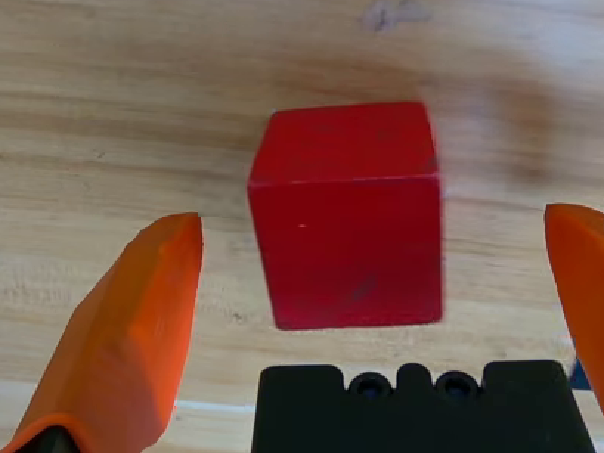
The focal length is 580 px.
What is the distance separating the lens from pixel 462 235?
0.549 ft

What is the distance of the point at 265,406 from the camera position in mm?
75

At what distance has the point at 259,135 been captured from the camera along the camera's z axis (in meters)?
0.156

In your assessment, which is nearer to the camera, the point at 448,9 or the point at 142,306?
the point at 142,306

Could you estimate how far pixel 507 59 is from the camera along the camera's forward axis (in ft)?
0.453

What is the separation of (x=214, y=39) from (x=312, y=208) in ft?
0.181

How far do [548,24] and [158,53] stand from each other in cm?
9.6

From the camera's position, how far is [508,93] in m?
0.143

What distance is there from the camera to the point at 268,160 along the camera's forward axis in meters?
0.126

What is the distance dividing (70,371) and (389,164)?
0.223ft

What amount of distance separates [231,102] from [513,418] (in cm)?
10.8

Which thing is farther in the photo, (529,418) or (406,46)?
(406,46)

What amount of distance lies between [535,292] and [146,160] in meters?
0.122

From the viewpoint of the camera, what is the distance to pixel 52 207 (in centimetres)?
17.6

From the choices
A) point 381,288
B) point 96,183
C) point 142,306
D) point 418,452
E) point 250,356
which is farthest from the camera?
point 250,356

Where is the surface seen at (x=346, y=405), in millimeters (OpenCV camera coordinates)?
(6, 23, 75)

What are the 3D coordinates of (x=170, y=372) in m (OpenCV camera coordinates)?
(-0.025, 0.028, 0.116)

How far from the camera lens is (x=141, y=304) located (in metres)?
0.105

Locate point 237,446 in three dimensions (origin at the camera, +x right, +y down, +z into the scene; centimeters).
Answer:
(-2.5, 8.5, 23.1)

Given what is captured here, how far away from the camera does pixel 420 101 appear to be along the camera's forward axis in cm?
14.6

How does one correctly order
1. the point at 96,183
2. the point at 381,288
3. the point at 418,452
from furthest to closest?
the point at 96,183 > the point at 381,288 > the point at 418,452

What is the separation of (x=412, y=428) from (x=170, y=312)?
62mm

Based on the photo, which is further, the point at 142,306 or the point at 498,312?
the point at 498,312
